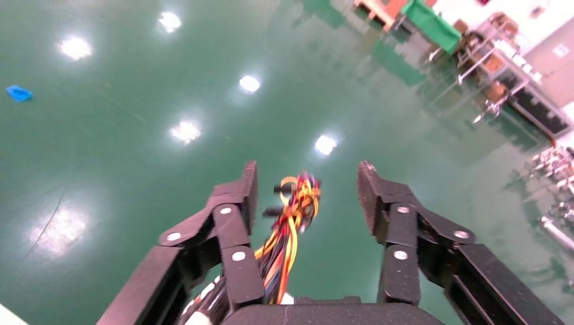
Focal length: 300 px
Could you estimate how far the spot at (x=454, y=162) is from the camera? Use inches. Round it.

128 in

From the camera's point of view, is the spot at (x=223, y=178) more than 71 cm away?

Yes

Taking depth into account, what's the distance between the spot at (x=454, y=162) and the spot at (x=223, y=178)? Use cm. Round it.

280 cm

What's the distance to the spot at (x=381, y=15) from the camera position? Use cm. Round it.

499 cm

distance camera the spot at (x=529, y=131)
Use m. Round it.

6.75 m

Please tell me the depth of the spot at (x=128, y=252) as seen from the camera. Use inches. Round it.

41 in

